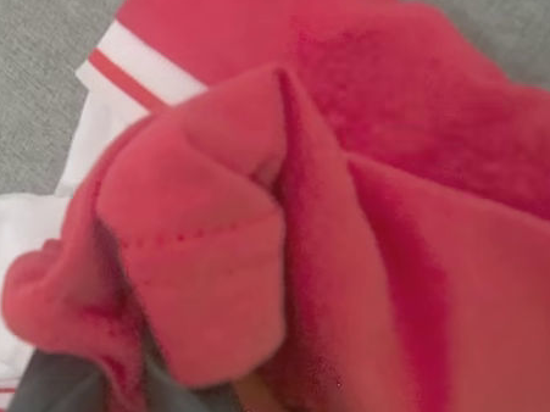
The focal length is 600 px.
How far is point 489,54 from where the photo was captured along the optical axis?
13.2 cm

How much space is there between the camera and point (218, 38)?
0.438ft

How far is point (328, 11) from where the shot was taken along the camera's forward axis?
12.9 cm

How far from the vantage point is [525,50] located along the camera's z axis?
0.132 m

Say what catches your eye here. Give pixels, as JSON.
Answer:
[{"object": "red cloth", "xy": [210, 241]}]

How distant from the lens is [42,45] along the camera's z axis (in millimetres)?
169
